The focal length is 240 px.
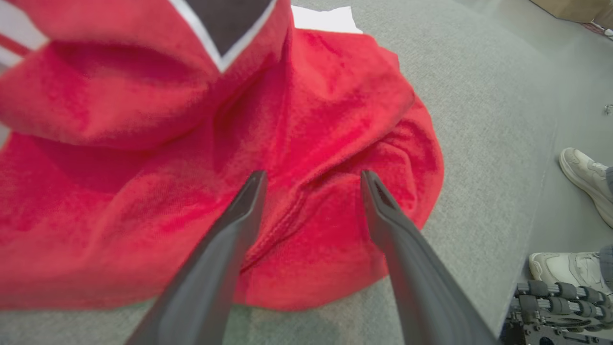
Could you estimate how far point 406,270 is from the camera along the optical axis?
6.8 cm

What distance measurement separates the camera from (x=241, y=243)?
0.256 ft

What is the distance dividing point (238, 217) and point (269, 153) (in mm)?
40

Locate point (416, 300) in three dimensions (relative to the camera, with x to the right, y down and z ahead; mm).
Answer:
(29, 35, 61)

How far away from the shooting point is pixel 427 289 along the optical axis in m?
0.061

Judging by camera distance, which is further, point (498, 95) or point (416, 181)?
point (498, 95)

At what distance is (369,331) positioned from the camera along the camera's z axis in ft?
0.310

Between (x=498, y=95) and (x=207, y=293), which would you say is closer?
(x=207, y=293)

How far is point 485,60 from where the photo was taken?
212 mm

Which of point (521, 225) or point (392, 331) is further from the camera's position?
point (521, 225)

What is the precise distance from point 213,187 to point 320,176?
4.9 centimetres

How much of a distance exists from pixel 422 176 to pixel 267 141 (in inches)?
3.22

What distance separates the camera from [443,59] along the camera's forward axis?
19.3 cm

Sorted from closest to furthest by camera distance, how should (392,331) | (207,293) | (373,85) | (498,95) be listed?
(207,293), (392,331), (373,85), (498,95)

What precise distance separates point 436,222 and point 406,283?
0.221 ft

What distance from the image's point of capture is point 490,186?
5.66 inches

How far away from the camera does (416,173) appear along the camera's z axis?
0.123 m

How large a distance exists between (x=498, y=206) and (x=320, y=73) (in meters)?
0.132

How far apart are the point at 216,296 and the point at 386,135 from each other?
10.3 cm

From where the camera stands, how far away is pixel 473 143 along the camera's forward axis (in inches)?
6.11

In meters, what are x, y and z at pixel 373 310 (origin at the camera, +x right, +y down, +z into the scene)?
(0.029, 0.061, 0.099)

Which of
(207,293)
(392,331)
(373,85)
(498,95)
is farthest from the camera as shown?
(498,95)

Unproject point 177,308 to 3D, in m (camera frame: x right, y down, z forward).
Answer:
(-0.031, 0.034, 0.055)
